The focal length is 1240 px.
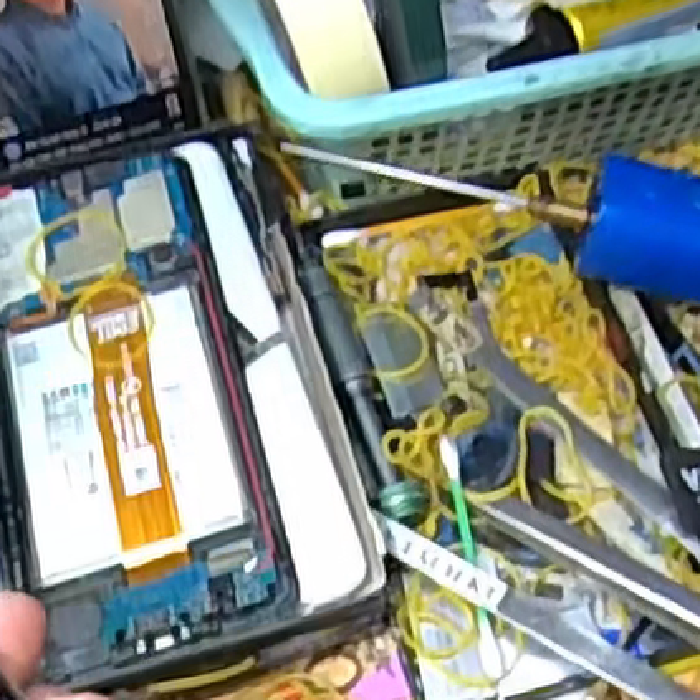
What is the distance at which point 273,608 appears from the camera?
1.064ft

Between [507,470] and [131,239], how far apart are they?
13.4cm

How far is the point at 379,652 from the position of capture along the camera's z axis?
348 mm

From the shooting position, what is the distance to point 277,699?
34.1 centimetres

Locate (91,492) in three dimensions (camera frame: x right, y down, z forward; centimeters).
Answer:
(-7.1, 3.9, 34.2)

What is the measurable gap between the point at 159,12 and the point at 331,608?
196 mm

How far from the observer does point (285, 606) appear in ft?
1.074

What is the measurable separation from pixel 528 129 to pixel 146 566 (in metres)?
0.187

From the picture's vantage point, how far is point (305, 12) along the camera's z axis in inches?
14.04

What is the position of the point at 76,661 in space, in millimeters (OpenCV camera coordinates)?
(-70, 79, 318)

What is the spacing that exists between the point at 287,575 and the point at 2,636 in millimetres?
116

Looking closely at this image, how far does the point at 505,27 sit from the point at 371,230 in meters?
0.082

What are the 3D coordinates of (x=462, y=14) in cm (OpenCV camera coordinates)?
(3.8, -11.4, 41.8)

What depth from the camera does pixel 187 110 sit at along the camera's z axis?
0.420 metres

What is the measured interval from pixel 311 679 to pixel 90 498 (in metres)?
0.079

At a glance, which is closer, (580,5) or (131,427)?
(131,427)

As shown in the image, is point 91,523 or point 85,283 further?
point 85,283

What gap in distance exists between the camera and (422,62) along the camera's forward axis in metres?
0.356

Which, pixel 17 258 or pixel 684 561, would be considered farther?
pixel 17 258

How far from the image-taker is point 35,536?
0.339m

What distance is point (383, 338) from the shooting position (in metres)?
0.395
